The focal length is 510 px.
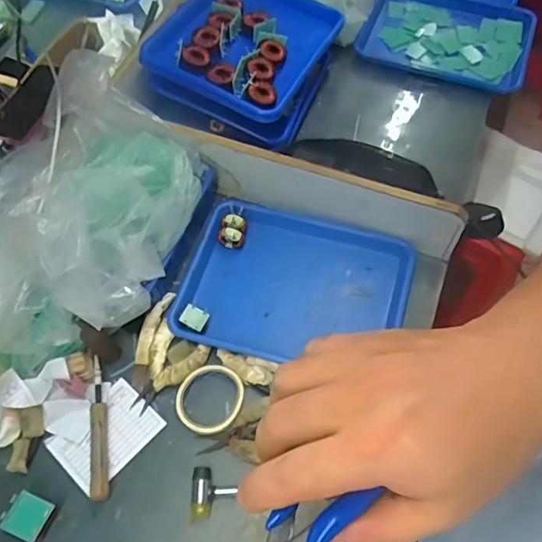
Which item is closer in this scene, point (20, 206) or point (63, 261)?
point (63, 261)

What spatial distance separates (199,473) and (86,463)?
0.516 ft

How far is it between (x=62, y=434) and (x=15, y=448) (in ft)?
0.20

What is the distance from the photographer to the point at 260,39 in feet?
2.98

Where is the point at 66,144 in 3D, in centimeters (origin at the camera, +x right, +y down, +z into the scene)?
(-30.8, -19.0, 78.5)

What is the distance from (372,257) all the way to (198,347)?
0.31 meters

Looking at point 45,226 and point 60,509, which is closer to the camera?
point 45,226

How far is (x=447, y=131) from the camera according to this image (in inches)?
38.82

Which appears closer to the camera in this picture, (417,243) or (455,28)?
(417,243)

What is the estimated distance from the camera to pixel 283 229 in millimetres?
848

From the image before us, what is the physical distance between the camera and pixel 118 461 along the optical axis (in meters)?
0.69

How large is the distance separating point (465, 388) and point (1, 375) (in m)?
0.66

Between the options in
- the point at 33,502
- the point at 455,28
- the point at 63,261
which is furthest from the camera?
the point at 455,28

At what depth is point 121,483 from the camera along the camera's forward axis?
680 millimetres

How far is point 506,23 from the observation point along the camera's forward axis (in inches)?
42.95

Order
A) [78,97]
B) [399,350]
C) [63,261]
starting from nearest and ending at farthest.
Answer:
1. [399,350]
2. [63,261]
3. [78,97]

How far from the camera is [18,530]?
617 mm

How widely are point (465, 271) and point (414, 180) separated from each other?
1.650 feet

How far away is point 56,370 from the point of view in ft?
2.30

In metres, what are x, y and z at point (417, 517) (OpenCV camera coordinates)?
(0.067, 0.113, 0.230)

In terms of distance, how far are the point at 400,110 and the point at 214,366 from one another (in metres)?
0.62

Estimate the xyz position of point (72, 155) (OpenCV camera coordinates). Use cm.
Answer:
(-30.3, -17.7, 79.5)

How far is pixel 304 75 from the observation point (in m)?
0.94
